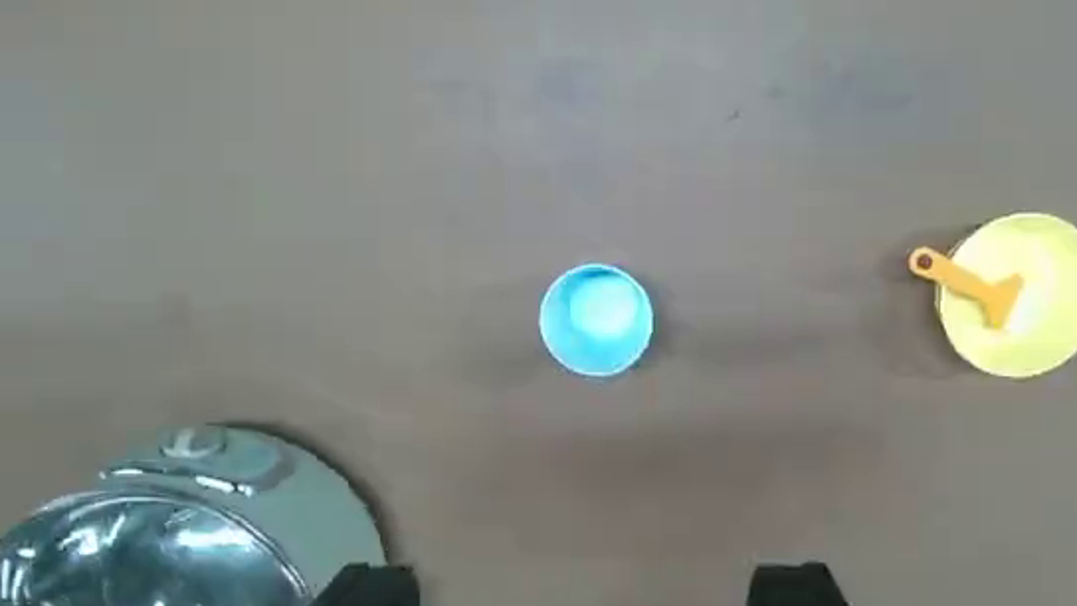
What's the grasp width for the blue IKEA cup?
around 0.082 m

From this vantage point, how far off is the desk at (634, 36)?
around 0.561 m

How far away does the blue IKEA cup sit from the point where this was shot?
around 0.591 m

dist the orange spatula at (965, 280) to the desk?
around 0.300 m

